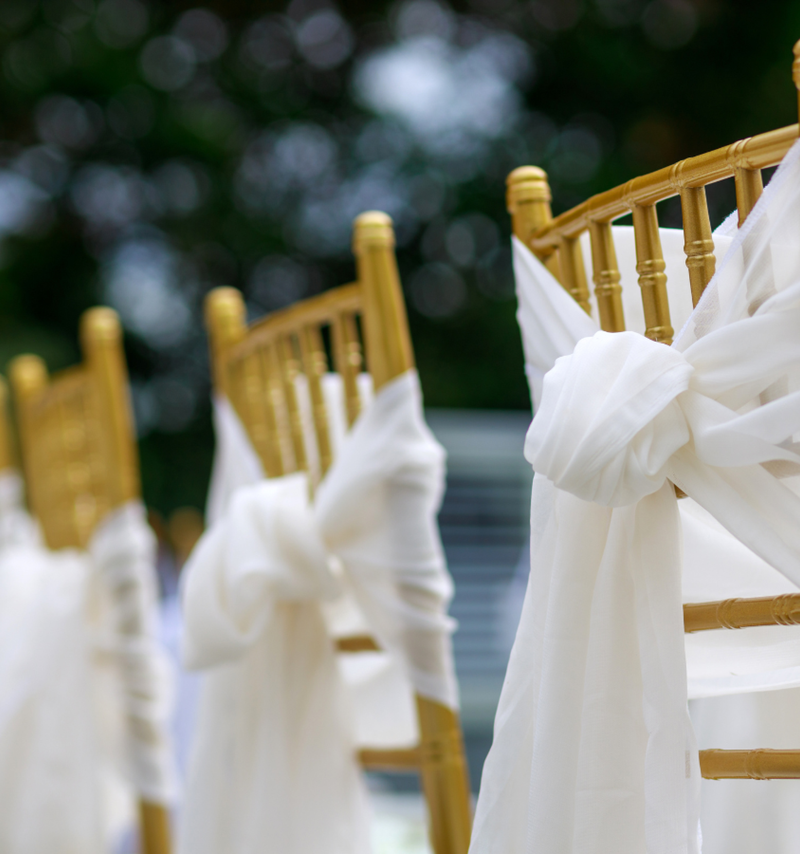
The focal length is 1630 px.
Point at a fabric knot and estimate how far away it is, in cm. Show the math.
Location: (255, 569)
Opposite edges: (190, 668), (306, 476)
Apparent span = sqrt((306 - 190)^2 + (668 - 476)^2) = 224 px
Real span ≈ 20.9 cm
Distance from the camera = focal length * real span / apparent span = 1630 * 20.9 / 224 = 152.1 cm
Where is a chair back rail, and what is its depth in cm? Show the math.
Location: (645, 224)
Opposite edges: (545, 263), (796, 137)
Apparent span = sqrt((796 - 545)^2 + (263 - 137)^2) = 281 px
Real span ≈ 20.4 cm
Distance from the camera = focal length * real span / apparent span = 1630 * 20.4 / 281 = 118.3 cm
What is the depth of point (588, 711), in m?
1.15
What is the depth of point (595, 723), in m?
1.15
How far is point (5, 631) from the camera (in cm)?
201.8
